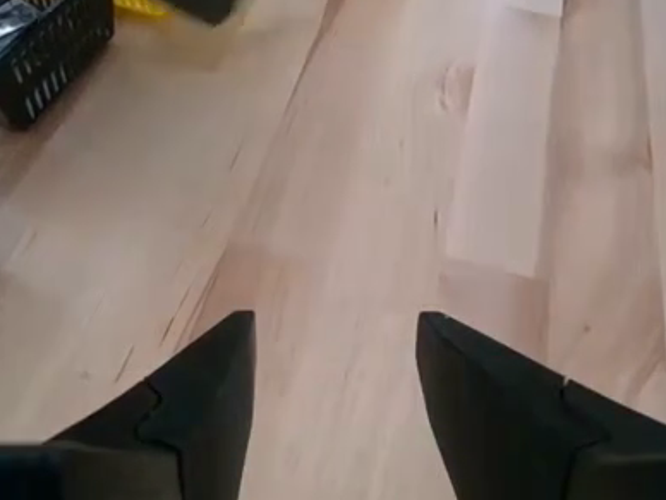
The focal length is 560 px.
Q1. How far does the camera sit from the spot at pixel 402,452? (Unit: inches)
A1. 8 inches

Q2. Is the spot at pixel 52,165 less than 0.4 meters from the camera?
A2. yes

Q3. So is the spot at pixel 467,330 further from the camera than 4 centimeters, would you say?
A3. yes

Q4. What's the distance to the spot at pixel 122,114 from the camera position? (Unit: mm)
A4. 285 millimeters

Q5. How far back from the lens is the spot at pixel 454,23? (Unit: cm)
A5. 33 centimeters

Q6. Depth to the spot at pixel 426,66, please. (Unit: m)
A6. 0.31 meters

